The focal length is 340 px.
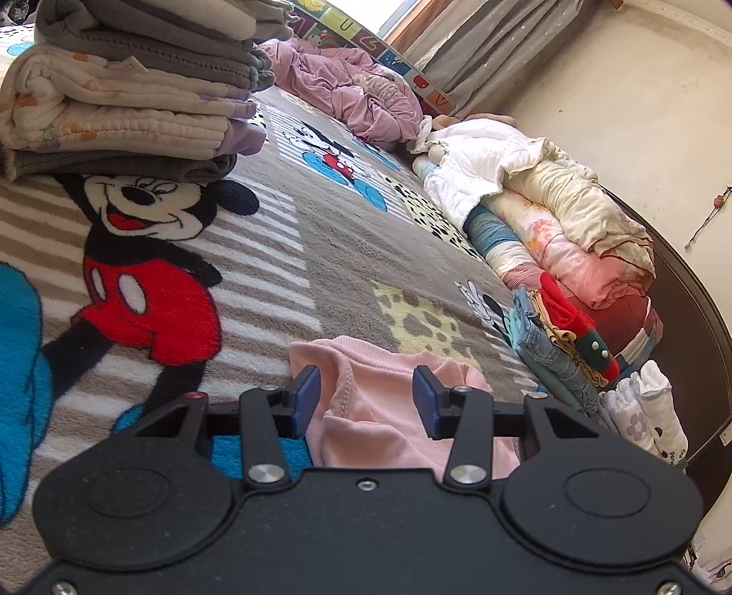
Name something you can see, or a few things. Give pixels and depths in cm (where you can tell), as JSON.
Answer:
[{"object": "pink sweatshirt", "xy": [366, 435]}, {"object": "cartoon-mouse blanket", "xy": [283, 256], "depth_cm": 28.2}, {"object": "purple garment", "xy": [356, 91], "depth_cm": 116.9}]

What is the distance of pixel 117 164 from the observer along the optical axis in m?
0.20

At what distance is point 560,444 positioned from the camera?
6.5 centimetres

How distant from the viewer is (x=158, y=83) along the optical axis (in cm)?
17.9

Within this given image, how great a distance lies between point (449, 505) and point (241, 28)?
0.32 metres

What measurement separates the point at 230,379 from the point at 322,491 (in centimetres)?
12.5

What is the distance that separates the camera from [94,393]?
107 millimetres

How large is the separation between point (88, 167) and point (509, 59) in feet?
6.59

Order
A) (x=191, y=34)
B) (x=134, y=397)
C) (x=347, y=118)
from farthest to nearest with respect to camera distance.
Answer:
1. (x=347, y=118)
2. (x=191, y=34)
3. (x=134, y=397)

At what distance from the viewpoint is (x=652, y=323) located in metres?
0.69

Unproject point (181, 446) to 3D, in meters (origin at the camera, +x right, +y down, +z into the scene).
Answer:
(-0.042, 0.034, 0.064)

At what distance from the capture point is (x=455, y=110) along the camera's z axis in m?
1.64

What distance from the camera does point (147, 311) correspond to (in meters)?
0.15

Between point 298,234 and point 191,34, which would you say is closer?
point 191,34

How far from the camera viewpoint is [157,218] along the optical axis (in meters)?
0.21

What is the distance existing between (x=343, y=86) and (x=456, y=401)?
1377 millimetres

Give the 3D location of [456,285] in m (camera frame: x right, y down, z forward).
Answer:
(0.147, -0.016, 0.550)

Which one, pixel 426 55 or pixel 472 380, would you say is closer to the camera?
pixel 472 380
